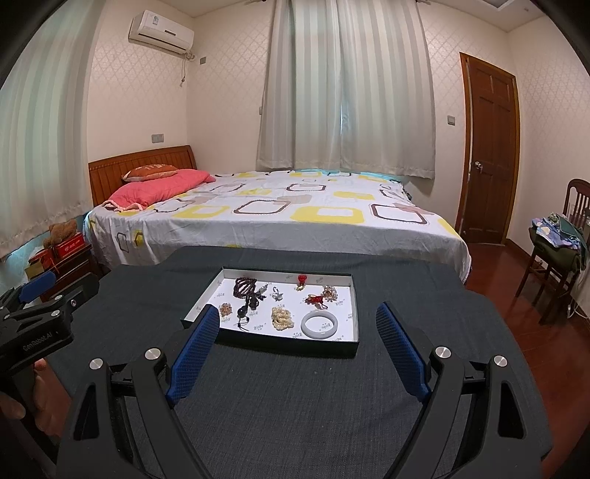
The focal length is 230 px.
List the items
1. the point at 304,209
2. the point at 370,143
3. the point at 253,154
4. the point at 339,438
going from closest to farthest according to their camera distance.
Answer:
1. the point at 339,438
2. the point at 304,209
3. the point at 370,143
4. the point at 253,154

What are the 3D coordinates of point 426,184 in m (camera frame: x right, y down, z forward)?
(1.202, -0.589, 1.817)

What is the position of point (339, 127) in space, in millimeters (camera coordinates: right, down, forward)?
(357, -1030, 1734)

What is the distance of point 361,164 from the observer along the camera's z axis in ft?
5.968

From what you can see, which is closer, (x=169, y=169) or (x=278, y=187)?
(x=278, y=187)

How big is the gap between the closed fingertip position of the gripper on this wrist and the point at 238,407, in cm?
24.2

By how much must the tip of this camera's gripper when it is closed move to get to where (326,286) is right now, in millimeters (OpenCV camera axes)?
(63, 53, 378)

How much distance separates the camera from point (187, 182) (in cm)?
149.6

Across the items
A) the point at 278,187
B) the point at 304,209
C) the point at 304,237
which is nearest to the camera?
the point at 304,237

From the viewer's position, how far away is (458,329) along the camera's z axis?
35.4cm

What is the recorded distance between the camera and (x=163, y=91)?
153.7cm

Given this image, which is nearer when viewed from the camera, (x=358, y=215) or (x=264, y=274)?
(x=264, y=274)

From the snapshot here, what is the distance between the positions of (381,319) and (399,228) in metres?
0.631

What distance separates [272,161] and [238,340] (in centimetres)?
189.3

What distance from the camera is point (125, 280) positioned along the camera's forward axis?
0.536 metres

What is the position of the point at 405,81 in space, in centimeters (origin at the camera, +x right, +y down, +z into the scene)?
(94.6, -145.4, 141.8)

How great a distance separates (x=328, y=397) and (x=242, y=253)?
0.533m

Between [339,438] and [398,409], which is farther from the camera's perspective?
[398,409]

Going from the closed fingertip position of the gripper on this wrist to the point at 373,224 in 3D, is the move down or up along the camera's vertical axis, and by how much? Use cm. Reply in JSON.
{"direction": "up", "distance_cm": 10.9}

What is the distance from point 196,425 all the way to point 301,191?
1.160 m

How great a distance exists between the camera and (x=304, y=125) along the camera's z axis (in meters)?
1.774

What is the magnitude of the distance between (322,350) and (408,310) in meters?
0.218

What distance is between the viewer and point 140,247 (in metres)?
0.896

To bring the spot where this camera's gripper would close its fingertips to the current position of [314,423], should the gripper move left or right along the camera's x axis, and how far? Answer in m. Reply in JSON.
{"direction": "right", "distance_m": 0.021}

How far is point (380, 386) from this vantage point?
278 mm

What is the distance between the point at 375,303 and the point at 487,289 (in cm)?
144.7

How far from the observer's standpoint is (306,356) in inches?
13.51
